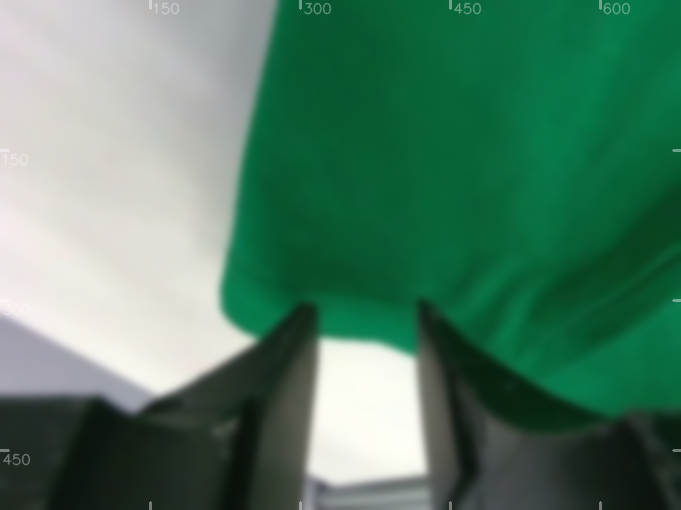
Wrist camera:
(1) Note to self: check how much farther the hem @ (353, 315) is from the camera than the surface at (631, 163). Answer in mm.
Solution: 62
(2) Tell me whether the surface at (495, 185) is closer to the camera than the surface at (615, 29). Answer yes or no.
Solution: no
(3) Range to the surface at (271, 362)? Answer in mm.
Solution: 97
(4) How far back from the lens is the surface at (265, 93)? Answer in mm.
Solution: 117
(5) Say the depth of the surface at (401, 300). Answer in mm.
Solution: 160
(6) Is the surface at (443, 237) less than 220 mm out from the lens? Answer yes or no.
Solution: yes
